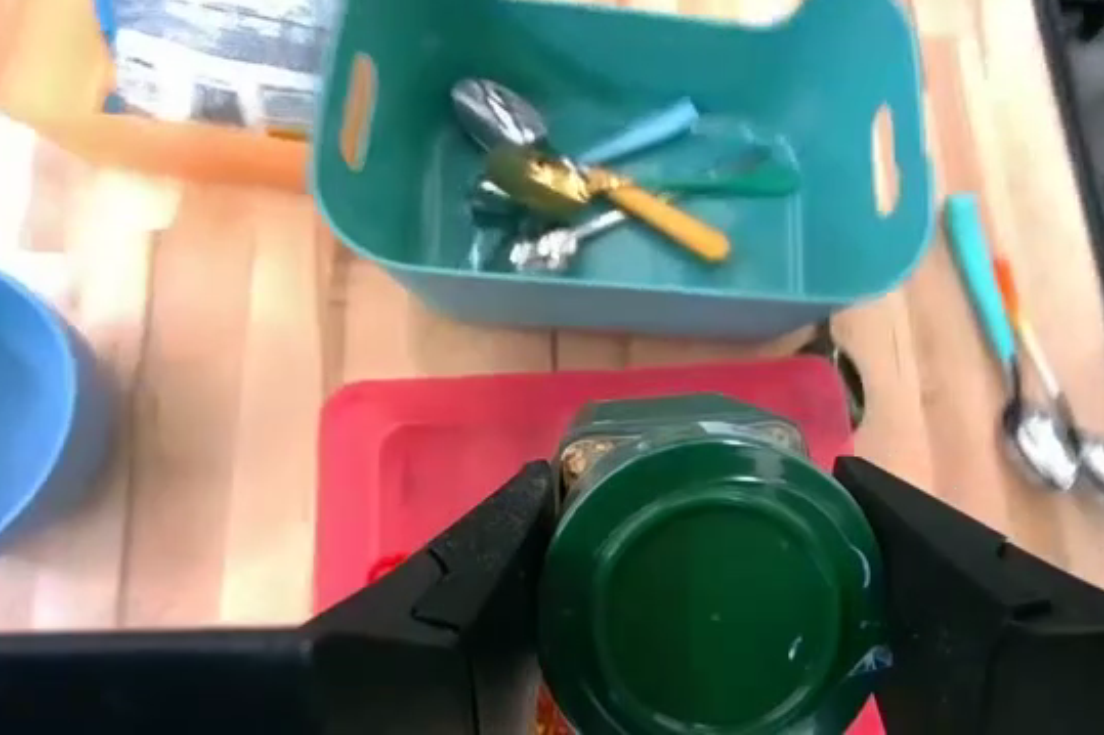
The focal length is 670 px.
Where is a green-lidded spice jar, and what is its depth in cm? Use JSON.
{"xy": [711, 592], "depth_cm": 8.0}
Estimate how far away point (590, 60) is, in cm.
39.5
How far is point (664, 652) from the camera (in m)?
0.080
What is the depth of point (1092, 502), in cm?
40.1
